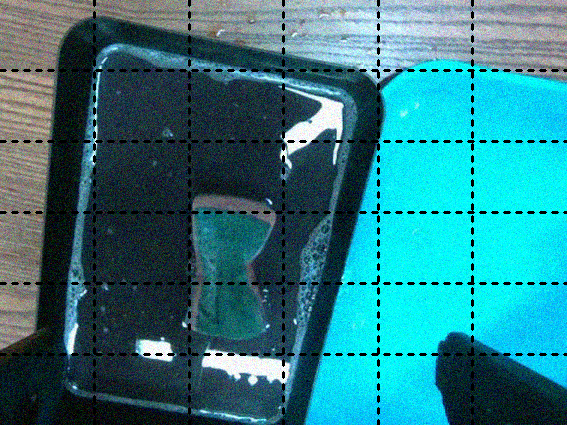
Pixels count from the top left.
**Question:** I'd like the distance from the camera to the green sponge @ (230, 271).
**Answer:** That's 25.0 cm.

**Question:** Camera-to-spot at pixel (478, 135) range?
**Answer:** Maybe 27.1 cm.

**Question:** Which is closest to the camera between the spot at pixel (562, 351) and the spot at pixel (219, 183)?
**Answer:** The spot at pixel (219, 183) is closest.

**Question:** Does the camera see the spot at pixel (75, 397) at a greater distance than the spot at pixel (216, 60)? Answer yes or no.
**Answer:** yes

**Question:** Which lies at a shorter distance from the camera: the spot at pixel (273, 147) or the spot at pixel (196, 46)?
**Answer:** The spot at pixel (196, 46) is in front.

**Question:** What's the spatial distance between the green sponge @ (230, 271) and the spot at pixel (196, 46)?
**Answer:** I'd say 14.0 cm.

